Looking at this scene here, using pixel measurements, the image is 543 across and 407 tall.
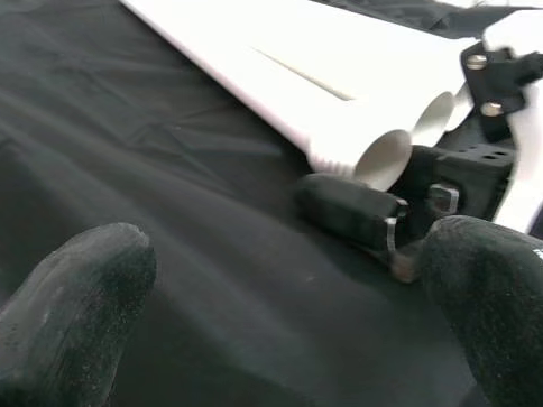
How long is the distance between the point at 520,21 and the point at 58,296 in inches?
6.03

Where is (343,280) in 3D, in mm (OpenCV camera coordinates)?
(30, 32, 193)

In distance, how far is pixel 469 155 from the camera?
19.6 cm

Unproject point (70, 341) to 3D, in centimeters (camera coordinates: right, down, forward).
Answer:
(-2.8, 1.9, 6.2)

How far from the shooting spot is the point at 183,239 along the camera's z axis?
207 millimetres

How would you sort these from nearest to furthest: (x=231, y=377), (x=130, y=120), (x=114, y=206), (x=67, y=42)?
1. (x=231, y=377)
2. (x=114, y=206)
3. (x=130, y=120)
4. (x=67, y=42)

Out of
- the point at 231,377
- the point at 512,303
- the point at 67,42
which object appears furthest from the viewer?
the point at 67,42

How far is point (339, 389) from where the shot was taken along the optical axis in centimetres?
15.3

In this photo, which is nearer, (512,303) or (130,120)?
(512,303)

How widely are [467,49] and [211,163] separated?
146mm

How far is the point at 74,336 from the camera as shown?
62 millimetres

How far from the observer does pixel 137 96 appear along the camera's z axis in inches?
12.51

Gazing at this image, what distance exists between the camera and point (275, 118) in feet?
0.915

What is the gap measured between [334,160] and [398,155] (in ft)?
0.103

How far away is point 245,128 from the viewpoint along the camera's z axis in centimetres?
29.3

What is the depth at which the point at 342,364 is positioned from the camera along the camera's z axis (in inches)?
6.32

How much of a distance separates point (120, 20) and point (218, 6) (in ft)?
0.319

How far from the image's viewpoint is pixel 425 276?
0.099 metres

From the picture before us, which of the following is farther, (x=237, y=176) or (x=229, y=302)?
(x=237, y=176)

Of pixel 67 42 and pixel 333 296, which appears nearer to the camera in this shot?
pixel 333 296

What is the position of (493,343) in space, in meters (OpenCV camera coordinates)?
(0.037, 0.023, 0.077)
